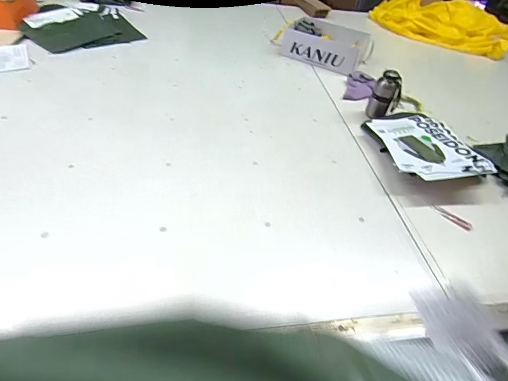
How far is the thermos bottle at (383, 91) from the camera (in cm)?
109.4
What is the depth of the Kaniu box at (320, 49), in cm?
145.9
